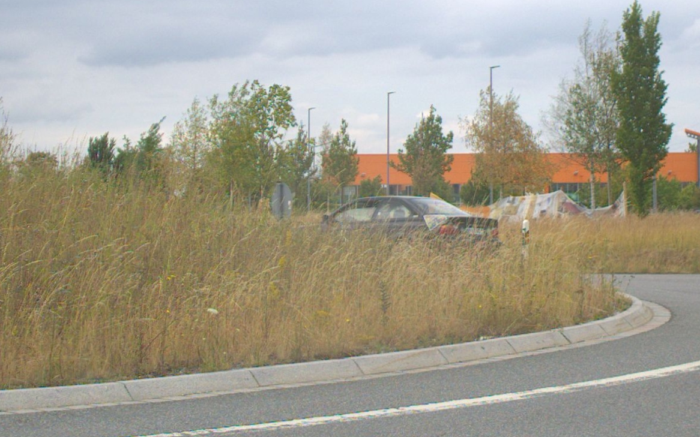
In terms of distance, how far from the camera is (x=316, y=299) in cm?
1529

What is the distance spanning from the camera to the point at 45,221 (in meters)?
18.3

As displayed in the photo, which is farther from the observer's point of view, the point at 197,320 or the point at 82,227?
the point at 82,227

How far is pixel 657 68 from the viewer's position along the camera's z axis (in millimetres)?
59532

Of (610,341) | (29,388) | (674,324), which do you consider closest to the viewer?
(29,388)

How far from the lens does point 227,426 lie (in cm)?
1112

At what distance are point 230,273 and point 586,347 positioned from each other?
10.5 ft

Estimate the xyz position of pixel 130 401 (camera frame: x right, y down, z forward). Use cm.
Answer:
(-130, 108, 1221)

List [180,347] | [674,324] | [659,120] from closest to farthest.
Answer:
[180,347] → [674,324] → [659,120]

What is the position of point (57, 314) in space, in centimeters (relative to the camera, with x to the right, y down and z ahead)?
(-215, 70, 1513)

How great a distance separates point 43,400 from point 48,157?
10.8m

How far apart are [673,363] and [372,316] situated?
2218 mm

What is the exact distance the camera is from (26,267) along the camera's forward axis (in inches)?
621

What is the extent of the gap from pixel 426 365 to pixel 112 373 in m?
2.44

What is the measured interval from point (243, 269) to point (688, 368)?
4.42 metres

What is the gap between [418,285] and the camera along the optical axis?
17969mm

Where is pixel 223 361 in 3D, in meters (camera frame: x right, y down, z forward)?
(-0.82, 0.92, 13.25)

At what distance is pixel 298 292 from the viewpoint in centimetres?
1768

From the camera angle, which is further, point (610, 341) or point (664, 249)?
point (664, 249)

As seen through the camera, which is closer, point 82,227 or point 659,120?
point 82,227

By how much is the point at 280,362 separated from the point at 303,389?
2.57 ft

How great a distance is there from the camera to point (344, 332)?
48.6 feet

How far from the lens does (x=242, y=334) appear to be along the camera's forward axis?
14024 mm
